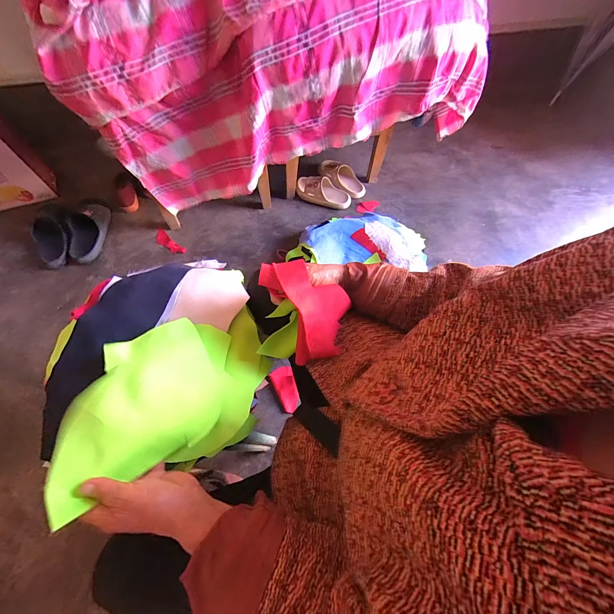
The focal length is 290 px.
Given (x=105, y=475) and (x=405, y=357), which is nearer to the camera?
(x=405, y=357)

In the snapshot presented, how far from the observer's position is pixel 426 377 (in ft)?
0.84

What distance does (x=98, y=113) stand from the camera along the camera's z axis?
65.2 centimetres

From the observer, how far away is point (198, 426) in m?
0.37

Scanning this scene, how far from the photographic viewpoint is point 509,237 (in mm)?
1094

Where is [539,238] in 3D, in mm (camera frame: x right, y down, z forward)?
(895, -266, 1104)

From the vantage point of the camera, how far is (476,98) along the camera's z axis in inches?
32.70

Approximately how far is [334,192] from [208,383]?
926 millimetres

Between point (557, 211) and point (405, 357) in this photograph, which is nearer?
point (405, 357)

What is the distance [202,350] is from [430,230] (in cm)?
98.7

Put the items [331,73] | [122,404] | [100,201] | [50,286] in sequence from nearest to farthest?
[122,404] < [331,73] < [50,286] < [100,201]

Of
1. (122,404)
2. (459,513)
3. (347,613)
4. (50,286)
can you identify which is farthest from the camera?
(50,286)

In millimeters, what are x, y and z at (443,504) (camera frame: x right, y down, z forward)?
(78, 113, 164)

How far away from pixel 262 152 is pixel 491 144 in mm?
1070

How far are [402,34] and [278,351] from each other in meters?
0.77

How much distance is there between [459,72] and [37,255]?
1.36 m

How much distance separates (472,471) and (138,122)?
3.000ft

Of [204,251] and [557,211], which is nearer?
[204,251]

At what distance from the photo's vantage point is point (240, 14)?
56.8 cm

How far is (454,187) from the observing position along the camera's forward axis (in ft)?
3.84

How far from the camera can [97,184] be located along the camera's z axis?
1101 mm

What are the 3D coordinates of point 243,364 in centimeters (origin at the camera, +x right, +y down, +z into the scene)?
(-9.6, 8.7, 43.1)

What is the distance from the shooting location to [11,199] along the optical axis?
100.5cm
